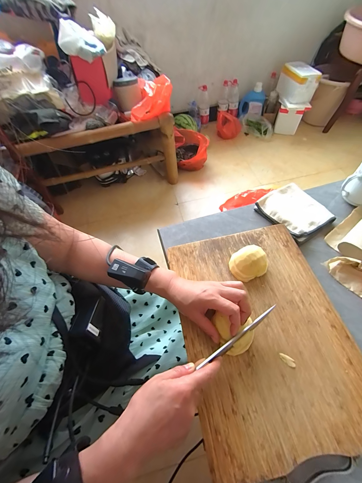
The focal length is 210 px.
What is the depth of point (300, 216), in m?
0.495
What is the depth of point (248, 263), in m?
0.396
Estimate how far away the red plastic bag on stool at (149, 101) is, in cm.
107.8
